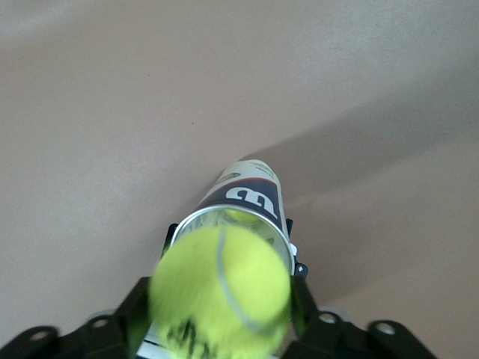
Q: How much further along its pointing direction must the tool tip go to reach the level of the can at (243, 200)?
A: 23 millimetres.
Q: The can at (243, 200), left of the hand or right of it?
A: Right.
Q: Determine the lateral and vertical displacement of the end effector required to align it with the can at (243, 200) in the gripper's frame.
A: 13 millimetres right; 45 millimetres up.
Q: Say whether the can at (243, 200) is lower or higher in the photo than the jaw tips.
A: Higher.
